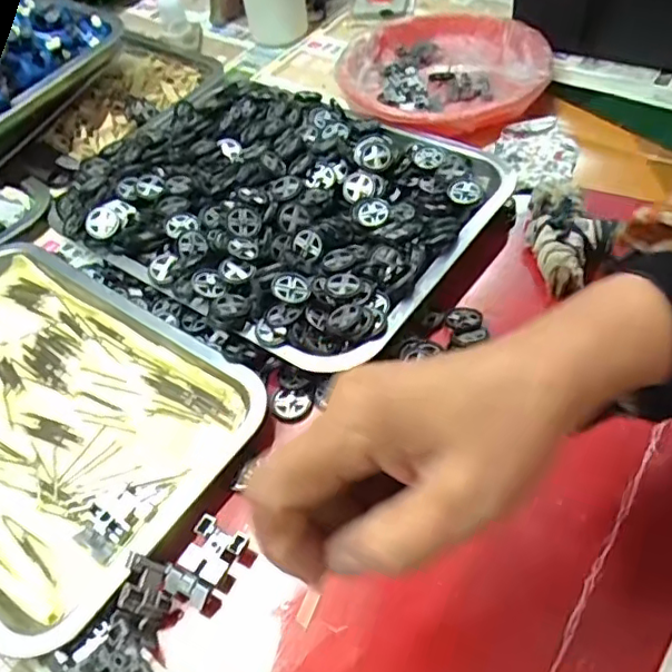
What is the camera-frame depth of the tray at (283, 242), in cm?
54.5
